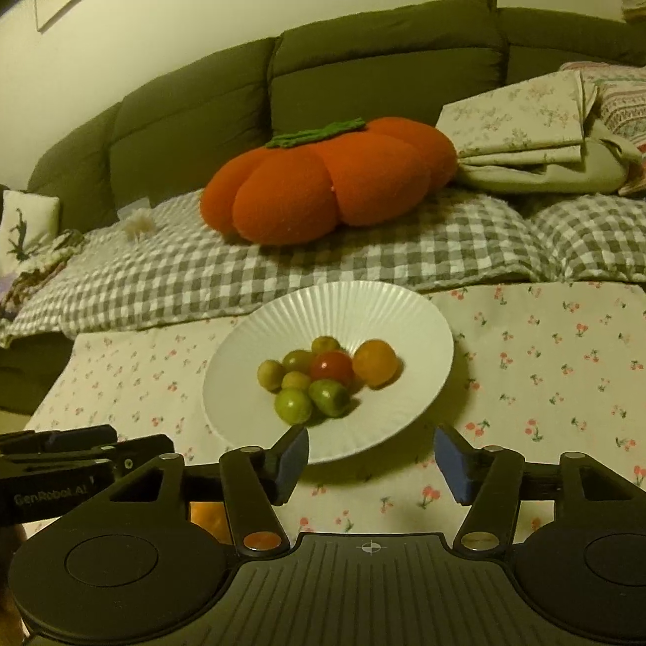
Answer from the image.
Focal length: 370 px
<question>how wide the small orange near (375, 362) is in cm?</question>
<answer>3.5 cm</answer>
<question>distance the pumpkin cushion near (356, 173) and the small orange near (375, 362)
Use cm.</question>
<answer>22.0 cm</answer>
<question>What's the depth to the small orange near (375, 362) in cm?</question>
<answer>28.5 cm</answer>
